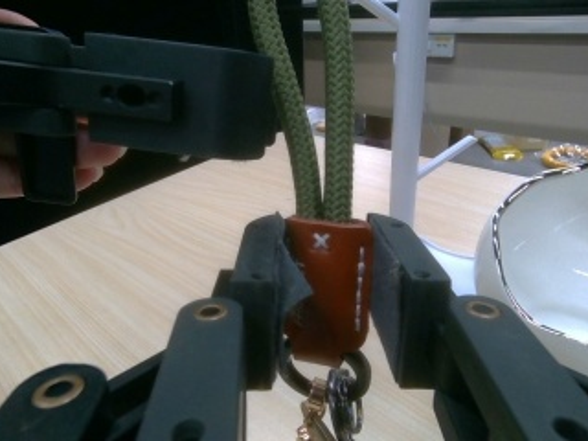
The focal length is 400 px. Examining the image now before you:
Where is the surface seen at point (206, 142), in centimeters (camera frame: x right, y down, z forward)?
(-2.0, -1.8, 9.1)

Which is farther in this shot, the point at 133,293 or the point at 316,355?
the point at 133,293

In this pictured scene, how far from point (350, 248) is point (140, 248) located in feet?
1.146

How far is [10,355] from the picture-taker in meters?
0.279

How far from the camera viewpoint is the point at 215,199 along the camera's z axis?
47.3 cm

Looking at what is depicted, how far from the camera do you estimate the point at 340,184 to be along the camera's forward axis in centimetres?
8.2

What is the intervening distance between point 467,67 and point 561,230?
4.777 ft

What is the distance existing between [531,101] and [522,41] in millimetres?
211

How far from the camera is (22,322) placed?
307 millimetres

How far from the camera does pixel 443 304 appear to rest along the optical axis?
0.073 metres

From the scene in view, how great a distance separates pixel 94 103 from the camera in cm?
8.6

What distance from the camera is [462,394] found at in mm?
68

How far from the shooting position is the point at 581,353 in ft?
0.574

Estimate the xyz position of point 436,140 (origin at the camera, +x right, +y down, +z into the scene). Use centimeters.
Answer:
(73.3, -41.2, 206.6)

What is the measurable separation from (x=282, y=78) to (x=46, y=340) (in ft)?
0.973

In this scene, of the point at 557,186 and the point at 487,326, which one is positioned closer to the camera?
the point at 487,326

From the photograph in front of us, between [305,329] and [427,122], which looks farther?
[427,122]
